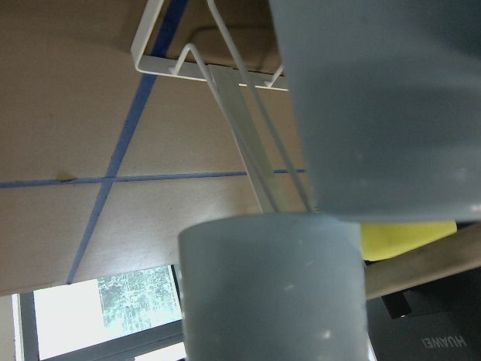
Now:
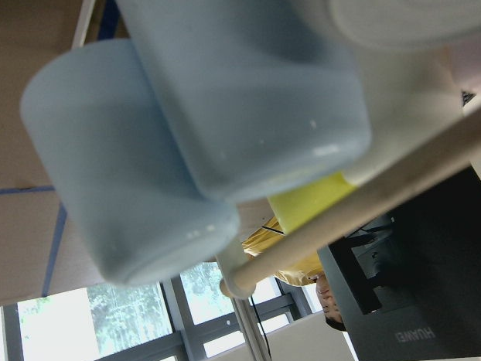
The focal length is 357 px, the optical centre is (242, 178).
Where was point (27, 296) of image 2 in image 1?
[51, 283]
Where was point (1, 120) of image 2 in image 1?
[52, 110]
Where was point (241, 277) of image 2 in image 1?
hidden
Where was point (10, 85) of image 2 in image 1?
[66, 74]
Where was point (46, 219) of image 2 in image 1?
[82, 211]
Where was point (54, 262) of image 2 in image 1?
[83, 252]
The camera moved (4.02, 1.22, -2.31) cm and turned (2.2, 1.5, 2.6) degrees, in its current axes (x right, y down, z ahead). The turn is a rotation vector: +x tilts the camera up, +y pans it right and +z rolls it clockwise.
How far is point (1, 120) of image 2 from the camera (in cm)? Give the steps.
Match in image 1: (52, 110)
Lens distortion: small
With the camera's turn undone = (52, 110) rotated by (-2.2, -1.5, -2.6) degrees = (38, 132)
Parallax in x = 38 − 1 = 37 px
Pixels from centre = 38 − 242 = -204 px
Depth = (focal length × move right − pixels from centre × move ahead) / parallax = (357 × 4.02 − (-204) × (-2.31)) / 37 = (1435.14 − 471.24) / 37 = 963.9 / 37 = 26.1 cm
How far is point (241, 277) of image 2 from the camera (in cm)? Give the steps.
Match in image 1: hidden, so can't triangulate
Estimated depth ≈ 19.5 cm
